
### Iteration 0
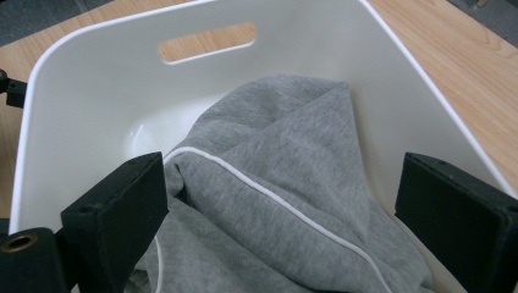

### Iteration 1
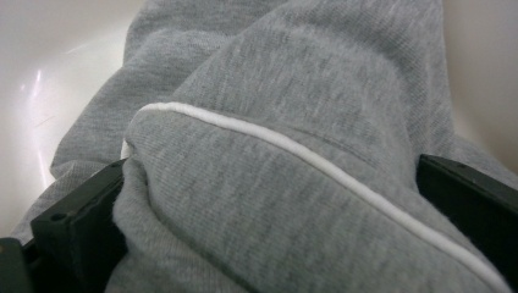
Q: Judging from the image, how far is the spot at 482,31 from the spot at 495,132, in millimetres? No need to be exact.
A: 54
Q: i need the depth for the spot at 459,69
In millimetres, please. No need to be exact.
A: 125
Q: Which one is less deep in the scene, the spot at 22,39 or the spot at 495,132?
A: spot at 495,132
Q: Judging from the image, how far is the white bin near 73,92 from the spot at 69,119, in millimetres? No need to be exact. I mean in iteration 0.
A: 18
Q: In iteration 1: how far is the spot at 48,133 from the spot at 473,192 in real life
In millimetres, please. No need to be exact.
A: 173
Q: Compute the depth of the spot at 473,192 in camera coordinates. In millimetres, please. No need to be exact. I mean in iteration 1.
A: 68
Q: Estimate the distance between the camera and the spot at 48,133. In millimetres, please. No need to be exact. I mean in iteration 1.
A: 130
